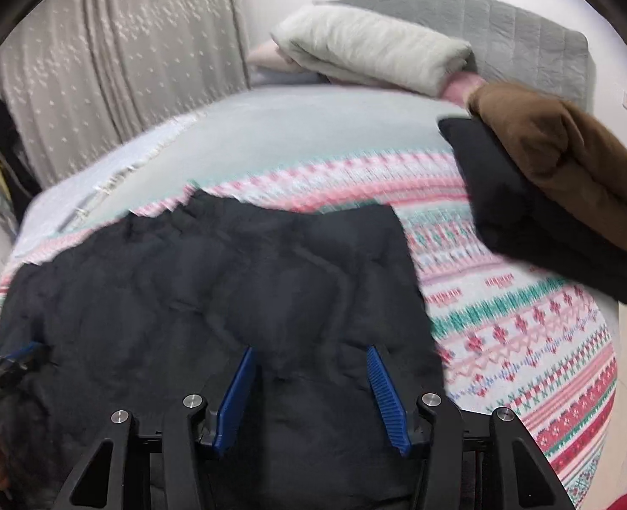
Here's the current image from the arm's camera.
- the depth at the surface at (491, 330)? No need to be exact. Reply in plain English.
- That's 164 millimeters.
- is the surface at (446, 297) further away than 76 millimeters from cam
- Yep
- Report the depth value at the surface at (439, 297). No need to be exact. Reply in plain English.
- Looks like 192 millimeters.
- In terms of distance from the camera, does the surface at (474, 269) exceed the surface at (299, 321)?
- Yep
